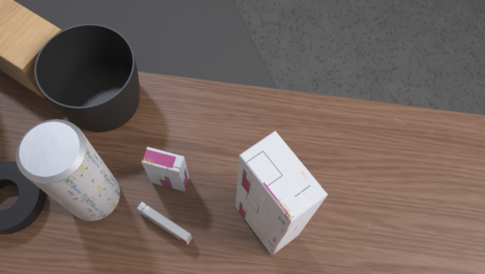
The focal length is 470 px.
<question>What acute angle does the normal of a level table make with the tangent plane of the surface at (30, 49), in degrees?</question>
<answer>90</answer>
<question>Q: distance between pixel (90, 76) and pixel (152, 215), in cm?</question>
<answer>18.4</answer>
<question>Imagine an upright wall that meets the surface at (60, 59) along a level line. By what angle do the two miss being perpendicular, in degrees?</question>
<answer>85</answer>
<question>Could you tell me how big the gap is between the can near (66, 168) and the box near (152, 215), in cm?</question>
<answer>2.4</answer>
